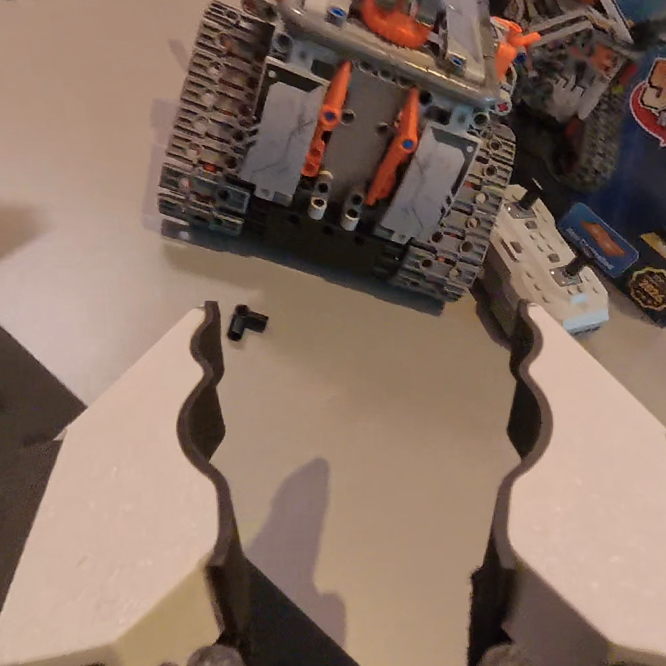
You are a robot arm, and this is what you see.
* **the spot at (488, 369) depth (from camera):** 293 millimetres
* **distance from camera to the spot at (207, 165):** 255 millimetres
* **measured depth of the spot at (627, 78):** 307 millimetres
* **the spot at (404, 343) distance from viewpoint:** 285 millimetres
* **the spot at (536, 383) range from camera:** 99 millimetres
